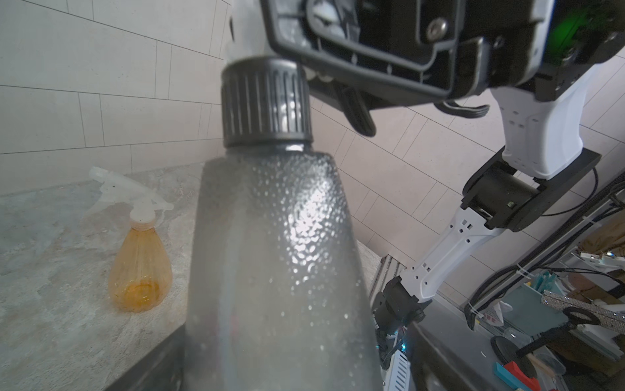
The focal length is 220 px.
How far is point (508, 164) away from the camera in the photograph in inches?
14.19

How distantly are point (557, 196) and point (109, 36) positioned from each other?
2.725 ft

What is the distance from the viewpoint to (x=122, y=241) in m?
0.434

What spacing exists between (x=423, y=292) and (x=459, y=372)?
44.3 centimetres

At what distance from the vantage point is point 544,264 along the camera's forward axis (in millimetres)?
584

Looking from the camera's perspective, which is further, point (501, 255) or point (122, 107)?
point (501, 255)

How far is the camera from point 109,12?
437mm

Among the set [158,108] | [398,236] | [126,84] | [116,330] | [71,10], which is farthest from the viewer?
[398,236]

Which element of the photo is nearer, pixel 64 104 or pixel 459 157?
pixel 64 104

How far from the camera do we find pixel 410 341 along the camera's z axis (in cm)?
8.7

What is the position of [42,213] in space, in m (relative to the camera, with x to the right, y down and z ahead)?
(-0.533, 0.032, 0.409)

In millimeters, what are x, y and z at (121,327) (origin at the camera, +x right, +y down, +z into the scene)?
(-303, 196, 328)

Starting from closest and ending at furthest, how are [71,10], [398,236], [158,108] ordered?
[71,10] → [158,108] → [398,236]

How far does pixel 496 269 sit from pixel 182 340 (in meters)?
0.853

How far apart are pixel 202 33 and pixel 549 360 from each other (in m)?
1.358

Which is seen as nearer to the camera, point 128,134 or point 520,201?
point 520,201

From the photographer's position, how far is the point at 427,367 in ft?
0.248

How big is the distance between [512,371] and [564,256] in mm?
303

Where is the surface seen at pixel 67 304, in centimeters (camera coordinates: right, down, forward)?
(-38.4, 15.9, 32.1)

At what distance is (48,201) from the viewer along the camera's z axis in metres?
0.432

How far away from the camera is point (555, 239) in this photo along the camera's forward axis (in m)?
0.566

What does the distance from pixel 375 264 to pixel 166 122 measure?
30.43 inches

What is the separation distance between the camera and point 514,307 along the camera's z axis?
2.376 ft
